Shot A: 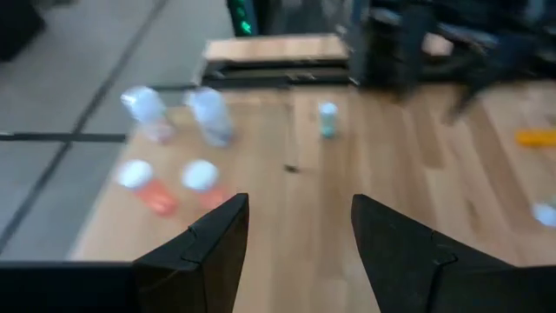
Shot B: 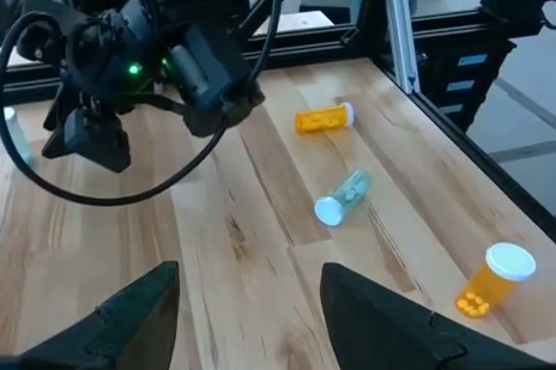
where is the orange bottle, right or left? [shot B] right
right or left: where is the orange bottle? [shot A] left
